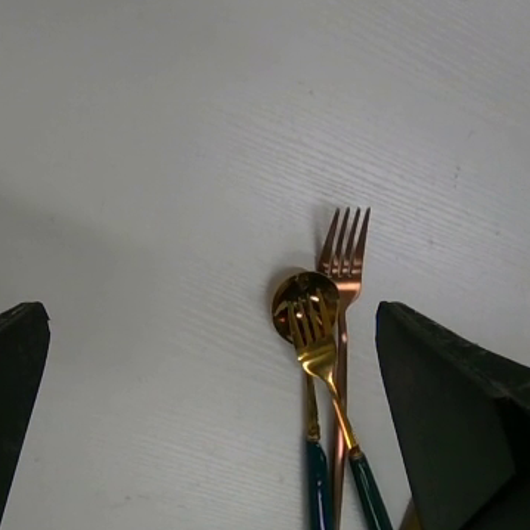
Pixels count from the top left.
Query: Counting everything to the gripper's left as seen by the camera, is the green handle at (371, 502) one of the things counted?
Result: No
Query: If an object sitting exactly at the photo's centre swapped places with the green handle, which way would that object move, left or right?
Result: Right
